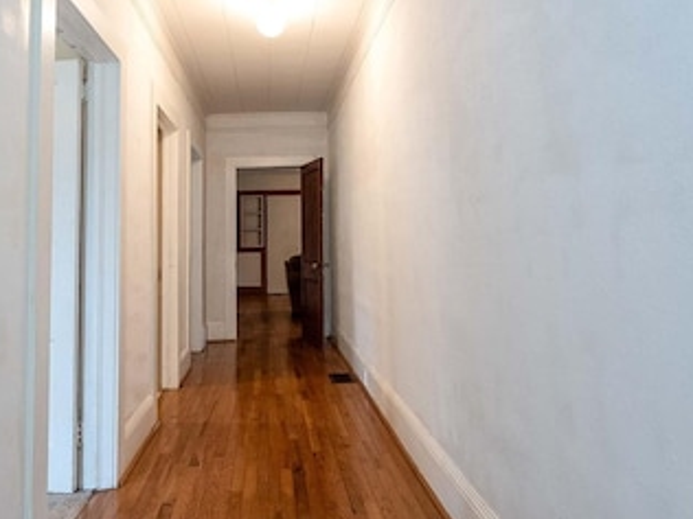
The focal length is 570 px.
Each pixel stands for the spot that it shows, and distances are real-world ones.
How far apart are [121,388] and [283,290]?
8854 mm

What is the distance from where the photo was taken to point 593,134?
1.29 meters

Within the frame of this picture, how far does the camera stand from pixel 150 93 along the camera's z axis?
324 centimetres

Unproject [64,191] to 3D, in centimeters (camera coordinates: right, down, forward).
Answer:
(-134, -33, 253)

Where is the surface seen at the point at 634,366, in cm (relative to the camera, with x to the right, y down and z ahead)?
(55, 20, 120)

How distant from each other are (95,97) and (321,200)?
10.9 feet

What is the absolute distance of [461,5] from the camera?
6.72 feet

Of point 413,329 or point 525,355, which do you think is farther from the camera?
point 413,329

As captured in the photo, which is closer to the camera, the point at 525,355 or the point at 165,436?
the point at 525,355

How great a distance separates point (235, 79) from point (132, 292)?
9.12 feet

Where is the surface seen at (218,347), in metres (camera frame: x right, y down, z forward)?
(-1.43, 0.92, 6.13)

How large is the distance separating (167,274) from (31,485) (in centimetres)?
263

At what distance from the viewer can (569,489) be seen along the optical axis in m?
1.48

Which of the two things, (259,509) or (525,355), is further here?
(259,509)

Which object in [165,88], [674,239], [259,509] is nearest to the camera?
[674,239]

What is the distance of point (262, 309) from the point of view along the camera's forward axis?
922 centimetres

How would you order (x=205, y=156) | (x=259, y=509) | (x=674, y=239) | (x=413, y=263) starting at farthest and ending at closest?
(x=205, y=156) → (x=413, y=263) → (x=259, y=509) → (x=674, y=239)

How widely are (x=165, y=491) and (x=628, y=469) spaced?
6.73 feet

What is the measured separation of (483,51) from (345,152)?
3.39 meters

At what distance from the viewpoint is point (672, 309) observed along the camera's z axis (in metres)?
1.08

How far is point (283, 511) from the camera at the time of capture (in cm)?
246

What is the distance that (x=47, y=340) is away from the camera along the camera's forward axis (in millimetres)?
1690

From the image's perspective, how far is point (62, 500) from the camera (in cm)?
249
